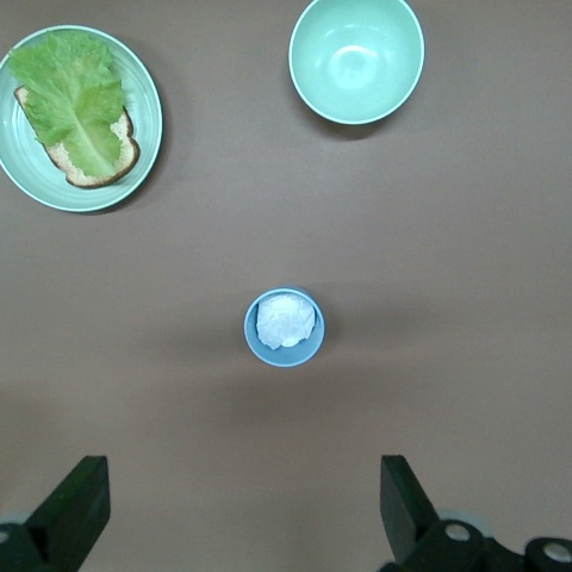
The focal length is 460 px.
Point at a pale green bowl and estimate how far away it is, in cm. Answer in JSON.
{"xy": [358, 50], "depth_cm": 50.3}
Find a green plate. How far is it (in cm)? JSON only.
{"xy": [24, 160], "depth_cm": 53.3}
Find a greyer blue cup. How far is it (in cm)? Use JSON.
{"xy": [302, 352], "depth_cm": 49.9}
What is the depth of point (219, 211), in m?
0.543
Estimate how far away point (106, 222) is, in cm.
55.0
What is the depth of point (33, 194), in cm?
52.7
